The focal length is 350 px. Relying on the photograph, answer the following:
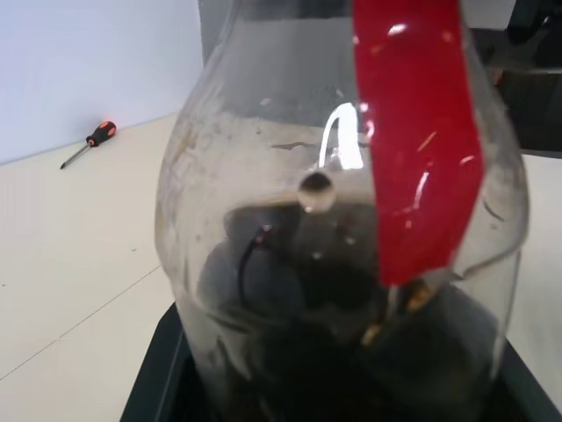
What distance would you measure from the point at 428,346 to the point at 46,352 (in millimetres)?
246

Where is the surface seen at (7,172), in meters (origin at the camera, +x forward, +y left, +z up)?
(0.472, 0.379, 0.056)

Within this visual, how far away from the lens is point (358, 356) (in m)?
0.06

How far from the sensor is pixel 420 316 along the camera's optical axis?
74 millimetres

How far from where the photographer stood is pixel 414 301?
0.08 metres

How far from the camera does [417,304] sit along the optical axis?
3.00 inches

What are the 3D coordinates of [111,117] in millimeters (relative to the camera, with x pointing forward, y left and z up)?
(636, 315, 178)

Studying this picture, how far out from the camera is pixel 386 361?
0.07 meters

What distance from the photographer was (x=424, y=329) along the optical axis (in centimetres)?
7.2

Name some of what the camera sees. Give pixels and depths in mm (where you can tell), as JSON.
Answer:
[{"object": "dark drink", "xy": [352, 360], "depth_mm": 63}, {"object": "small clear bottle", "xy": [290, 229]}]

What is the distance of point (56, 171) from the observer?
1.572ft

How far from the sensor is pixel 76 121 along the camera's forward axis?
581 mm

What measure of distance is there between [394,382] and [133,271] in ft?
0.89
